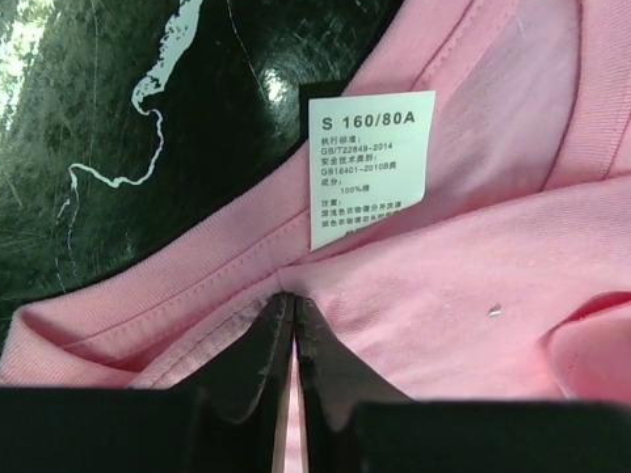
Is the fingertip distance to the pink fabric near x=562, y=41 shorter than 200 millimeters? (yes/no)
yes

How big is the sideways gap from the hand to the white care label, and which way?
19 millimeters right

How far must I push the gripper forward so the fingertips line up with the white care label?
19 millimeters

